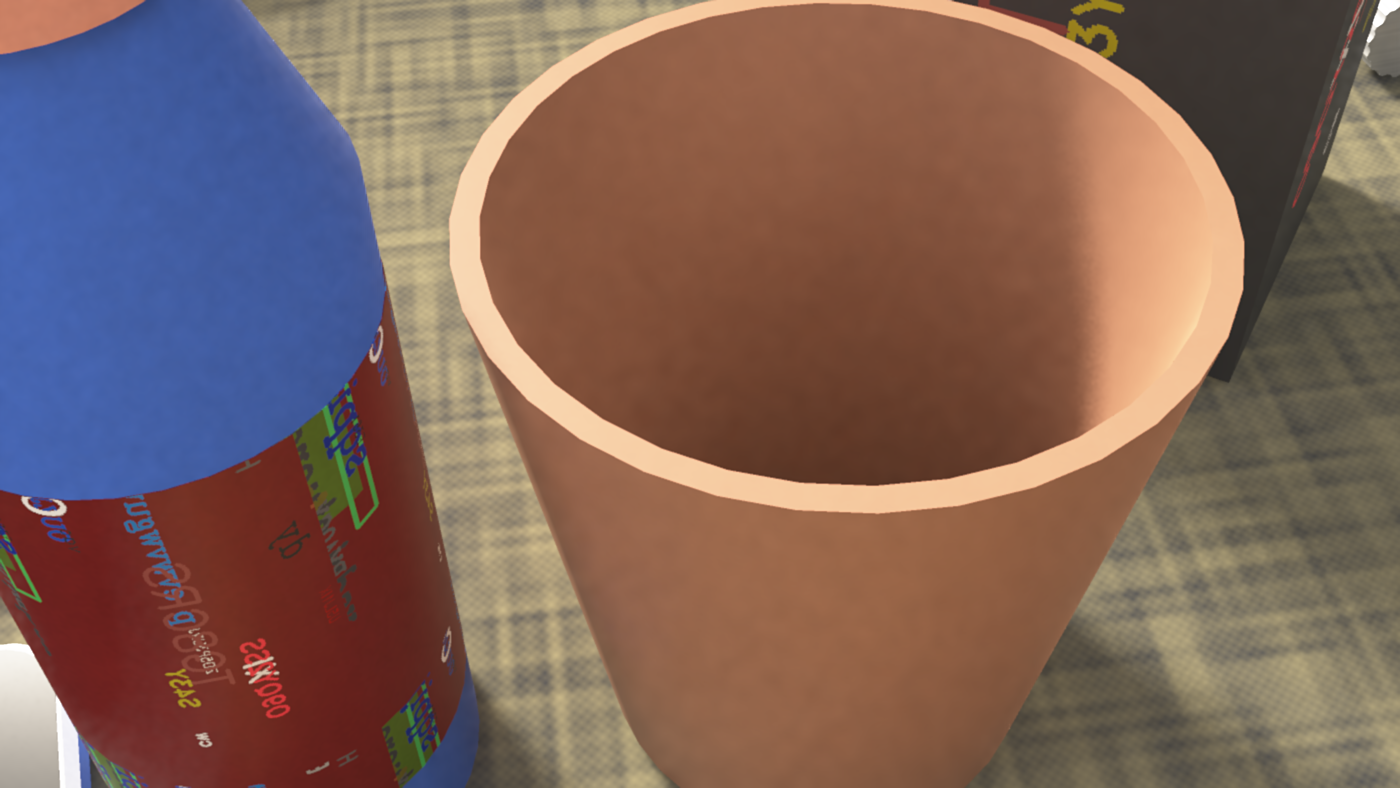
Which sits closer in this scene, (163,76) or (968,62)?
(163,76)

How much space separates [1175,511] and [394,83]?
0.167 m

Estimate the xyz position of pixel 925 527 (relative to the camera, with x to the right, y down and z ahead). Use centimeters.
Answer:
(1.9, 1.2, 14.0)

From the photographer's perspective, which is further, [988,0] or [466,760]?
[988,0]

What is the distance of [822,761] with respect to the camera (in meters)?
0.183

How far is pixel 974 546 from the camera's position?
145 millimetres

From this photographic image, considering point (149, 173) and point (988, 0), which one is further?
point (988, 0)

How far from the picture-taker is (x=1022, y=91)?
0.188m

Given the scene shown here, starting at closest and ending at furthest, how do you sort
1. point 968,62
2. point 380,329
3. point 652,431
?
point 380,329
point 968,62
point 652,431

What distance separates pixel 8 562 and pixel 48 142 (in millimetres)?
48

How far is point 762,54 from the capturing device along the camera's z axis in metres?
0.193

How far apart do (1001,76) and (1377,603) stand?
0.316ft

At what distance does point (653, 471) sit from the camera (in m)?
0.141

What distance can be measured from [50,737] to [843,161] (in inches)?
4.86

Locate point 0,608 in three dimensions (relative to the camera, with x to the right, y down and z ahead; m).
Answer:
(-0.099, 0.030, 0.229)

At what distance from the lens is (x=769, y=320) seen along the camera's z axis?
0.217 metres

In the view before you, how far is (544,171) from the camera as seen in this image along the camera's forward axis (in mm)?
181

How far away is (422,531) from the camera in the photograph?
0.176m

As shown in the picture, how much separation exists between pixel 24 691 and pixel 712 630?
0.102 meters

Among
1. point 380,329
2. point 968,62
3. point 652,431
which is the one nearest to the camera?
point 380,329

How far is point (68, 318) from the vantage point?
0.129 metres

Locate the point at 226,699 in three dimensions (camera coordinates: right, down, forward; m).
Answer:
(-0.048, 0.031, 0.165)
